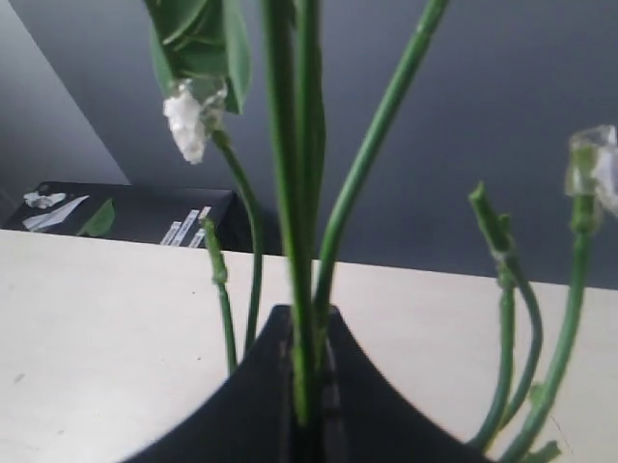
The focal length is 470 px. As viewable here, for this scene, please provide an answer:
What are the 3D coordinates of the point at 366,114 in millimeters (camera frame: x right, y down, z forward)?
(97, -162, 789)

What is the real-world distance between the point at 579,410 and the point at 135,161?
1078 mm

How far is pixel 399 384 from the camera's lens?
41.2 cm

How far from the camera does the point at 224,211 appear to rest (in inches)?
42.54

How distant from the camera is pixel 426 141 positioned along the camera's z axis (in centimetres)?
78.3

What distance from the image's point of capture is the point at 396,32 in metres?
0.670

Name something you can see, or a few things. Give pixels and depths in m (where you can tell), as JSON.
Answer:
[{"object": "dark wall", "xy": [502, 116], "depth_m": 0.704}, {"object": "flower", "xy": [288, 193]}]

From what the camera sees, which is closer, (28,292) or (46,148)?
(28,292)

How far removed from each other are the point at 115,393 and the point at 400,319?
0.966ft

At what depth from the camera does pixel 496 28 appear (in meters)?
0.618

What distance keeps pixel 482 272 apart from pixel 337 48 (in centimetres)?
55.2

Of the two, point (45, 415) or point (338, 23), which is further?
point (338, 23)

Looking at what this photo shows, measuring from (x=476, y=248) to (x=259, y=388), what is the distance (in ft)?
3.018

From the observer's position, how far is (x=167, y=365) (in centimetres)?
49.2

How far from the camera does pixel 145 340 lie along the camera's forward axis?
0.527 meters

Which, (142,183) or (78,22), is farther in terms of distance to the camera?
(142,183)

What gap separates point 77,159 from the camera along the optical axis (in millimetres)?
1287

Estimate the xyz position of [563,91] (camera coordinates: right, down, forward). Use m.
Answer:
(0.344, -0.163, 0.646)
